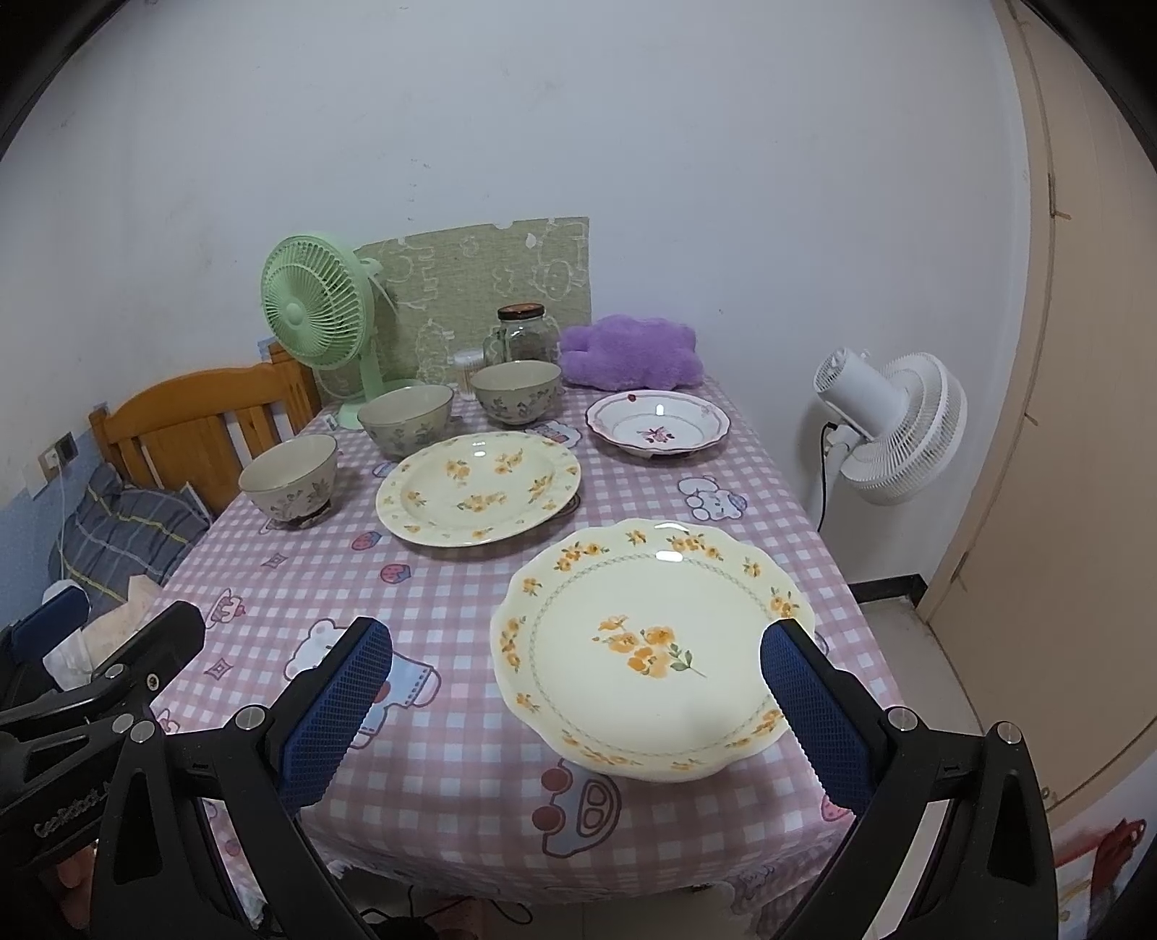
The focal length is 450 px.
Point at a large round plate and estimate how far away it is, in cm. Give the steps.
Pixel: (471, 487)
Edge pixels: (376, 505), (580, 471)
Apparent size = sqrt((580 - 376)^2 + (505 - 471)^2) = 207 px
Actual size ≈ 20.6 cm
Distance = focal length * actual size / apparent size = 450 * 20.6 / 207 = 44.8 cm
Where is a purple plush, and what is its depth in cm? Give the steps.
Pixel: (616, 353)
Edge pixels: (561, 353), (695, 353)
Apparent size = 695 - 561 = 134 px
Actual size ≈ 21.8 cm
Distance = focal length * actual size / apparent size = 450 * 21.8 / 134 = 73.2 cm
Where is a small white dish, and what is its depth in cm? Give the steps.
Pixel: (649, 422)
Edge pixels: (587, 423), (729, 423)
Apparent size = 729 - 587 = 142 px
Actual size ≈ 17.6 cm
Distance = focal length * actual size / apparent size = 450 * 17.6 / 142 = 55.8 cm
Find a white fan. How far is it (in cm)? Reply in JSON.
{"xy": [905, 413], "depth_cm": 57.8}
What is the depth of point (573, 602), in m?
0.326
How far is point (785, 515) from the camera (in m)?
0.414
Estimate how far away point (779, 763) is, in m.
0.215
